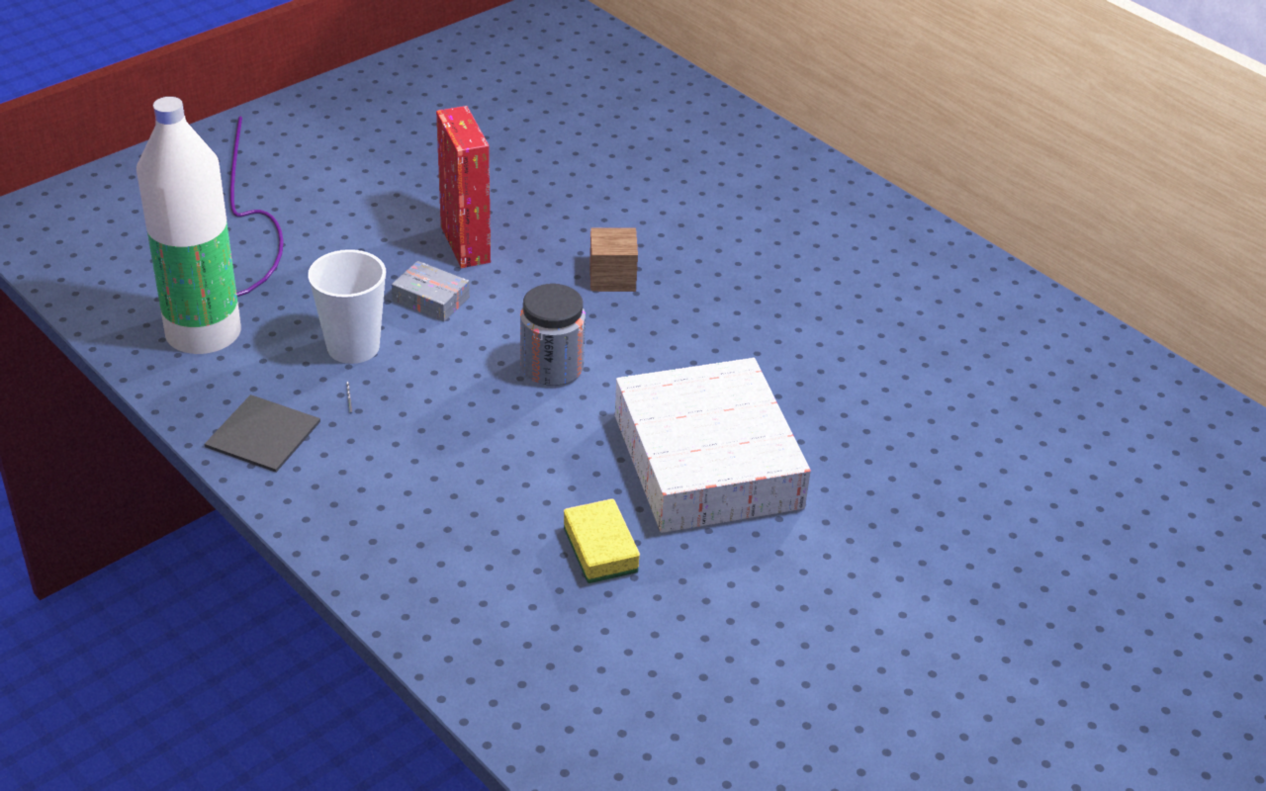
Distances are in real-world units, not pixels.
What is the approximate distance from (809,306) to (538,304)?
1.216ft

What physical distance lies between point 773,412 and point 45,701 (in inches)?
49.55

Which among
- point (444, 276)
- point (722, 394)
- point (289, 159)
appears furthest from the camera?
point (289, 159)

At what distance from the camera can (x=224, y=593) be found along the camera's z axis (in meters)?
2.715

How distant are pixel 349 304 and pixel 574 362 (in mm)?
262

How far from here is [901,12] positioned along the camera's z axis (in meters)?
2.224

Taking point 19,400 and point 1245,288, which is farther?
point 19,400

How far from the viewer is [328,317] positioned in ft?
6.543

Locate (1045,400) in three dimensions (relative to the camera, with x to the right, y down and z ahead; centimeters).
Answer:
(48.1, 0.6, 204.4)

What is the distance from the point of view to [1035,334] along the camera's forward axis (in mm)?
2136

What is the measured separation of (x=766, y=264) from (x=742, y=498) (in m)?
0.460

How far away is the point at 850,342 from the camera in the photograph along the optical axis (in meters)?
2.110

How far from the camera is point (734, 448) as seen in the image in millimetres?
1876

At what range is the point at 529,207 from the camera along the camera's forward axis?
2.293m

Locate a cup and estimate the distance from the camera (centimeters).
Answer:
[349, 303], 197.0 centimeters

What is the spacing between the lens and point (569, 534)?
6.022 ft

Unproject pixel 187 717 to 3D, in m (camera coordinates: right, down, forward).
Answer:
(-0.644, 0.465, 2.534)

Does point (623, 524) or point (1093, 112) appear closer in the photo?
point (623, 524)

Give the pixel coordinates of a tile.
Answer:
(262,433)
